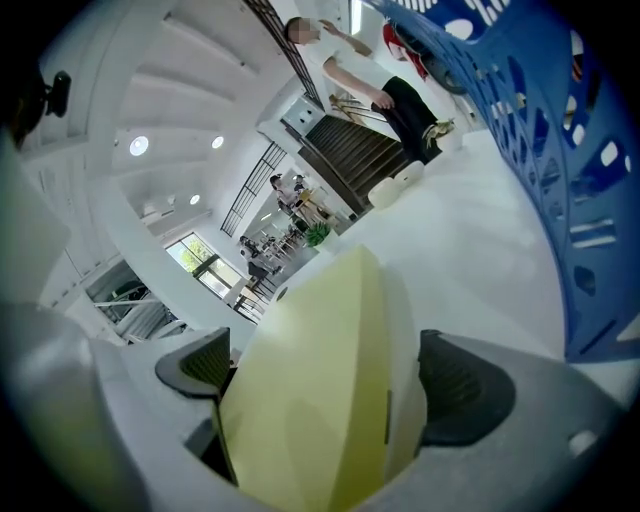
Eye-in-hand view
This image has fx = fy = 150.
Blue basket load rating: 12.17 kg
[request] Is point 418,299 set back farther from the camera than point 203,260? Yes or no?
[reply] no
[request] 8 cm: is the folder at 321,329 farther than that from the camera? Yes or no?
[reply] yes
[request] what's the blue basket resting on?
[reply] The blue basket is on the white table.
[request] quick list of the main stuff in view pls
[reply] gripper jaws, pale yellow object, blue basket, white table, potted plant, people, stairs, windows
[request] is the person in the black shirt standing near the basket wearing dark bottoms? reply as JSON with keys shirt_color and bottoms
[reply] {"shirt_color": "white, not black", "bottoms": "dark"}
[request] Is it point 371,273 or point 234,137 that's farther from the camera?
[reply] point 234,137
[request] Are the camera and point 213,216 less than 400 cm apart? Yes or no?
[reply] no
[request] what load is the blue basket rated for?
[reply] 12.17 kg
